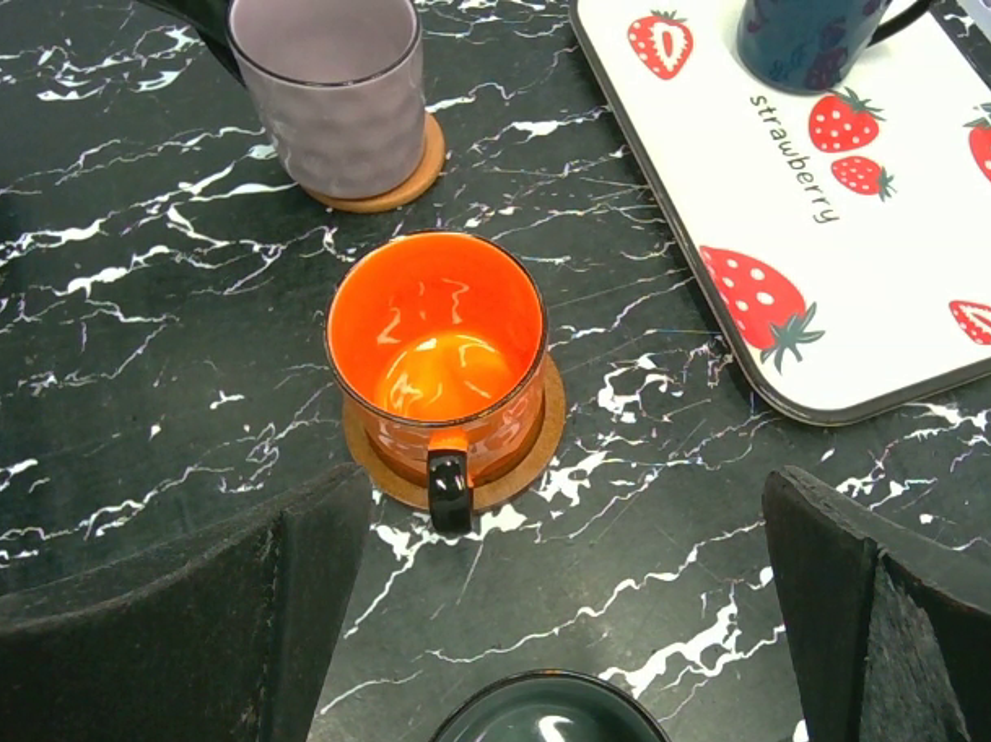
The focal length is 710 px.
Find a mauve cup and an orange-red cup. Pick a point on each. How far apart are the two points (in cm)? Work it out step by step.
Mauve cup: pixel (327, 52), depth ≈ 35.0 cm
Orange-red cup: pixel (438, 313), depth ≈ 33.6 cm
Gap across the image ≈ 14.5 cm
Depth gap = 35.0 - 33.6 = 1.4 cm
Distance = √(gap across the image² + depth gap²) = √(14.5² + 1.4²) = 14.6 cm
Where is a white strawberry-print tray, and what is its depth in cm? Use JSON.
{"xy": [907, 264], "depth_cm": 42.6}
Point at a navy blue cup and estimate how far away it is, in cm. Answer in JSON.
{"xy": [803, 36], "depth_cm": 43.5}
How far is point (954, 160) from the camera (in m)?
0.47
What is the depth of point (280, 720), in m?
0.11
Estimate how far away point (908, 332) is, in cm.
40.6
